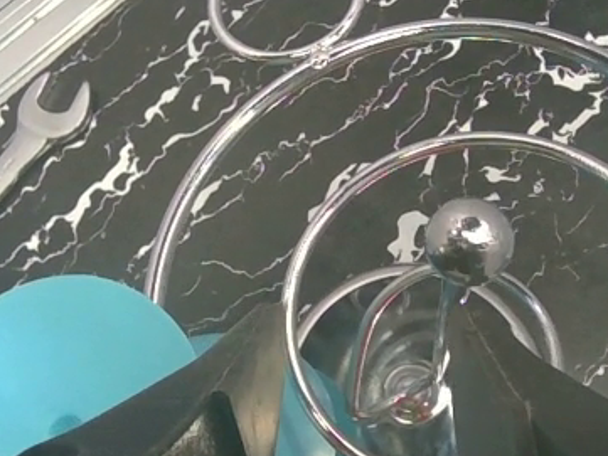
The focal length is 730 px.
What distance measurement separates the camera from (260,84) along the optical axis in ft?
1.55

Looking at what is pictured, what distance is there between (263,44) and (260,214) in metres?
0.12

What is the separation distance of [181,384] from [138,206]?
0.36 m

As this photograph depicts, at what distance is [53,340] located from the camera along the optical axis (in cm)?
18.4

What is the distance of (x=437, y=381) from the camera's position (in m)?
0.39

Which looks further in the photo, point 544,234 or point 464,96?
point 464,96

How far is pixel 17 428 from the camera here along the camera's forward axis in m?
0.18

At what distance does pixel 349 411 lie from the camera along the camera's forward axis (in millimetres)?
391

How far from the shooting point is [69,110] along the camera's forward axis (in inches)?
18.95

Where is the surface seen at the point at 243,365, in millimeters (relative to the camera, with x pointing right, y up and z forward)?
(-9, -22, 115)

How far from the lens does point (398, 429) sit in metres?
0.39

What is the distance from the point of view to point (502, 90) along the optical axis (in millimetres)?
442

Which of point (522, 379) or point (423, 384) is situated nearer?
point (522, 379)

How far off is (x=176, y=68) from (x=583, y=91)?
10.25 inches

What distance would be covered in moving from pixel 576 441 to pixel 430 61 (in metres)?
0.40

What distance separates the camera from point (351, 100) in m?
0.46

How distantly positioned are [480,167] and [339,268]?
104mm

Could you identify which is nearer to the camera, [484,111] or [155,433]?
[155,433]

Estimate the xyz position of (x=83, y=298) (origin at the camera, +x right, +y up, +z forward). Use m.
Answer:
(-0.053, -0.017, 0.185)

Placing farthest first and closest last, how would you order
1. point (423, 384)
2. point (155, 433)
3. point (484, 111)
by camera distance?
point (484, 111) → point (423, 384) → point (155, 433)

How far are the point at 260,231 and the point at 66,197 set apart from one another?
12.7cm

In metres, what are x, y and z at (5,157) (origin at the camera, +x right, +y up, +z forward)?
(-0.186, 0.045, 0.480)

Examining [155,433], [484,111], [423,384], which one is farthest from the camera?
[484,111]
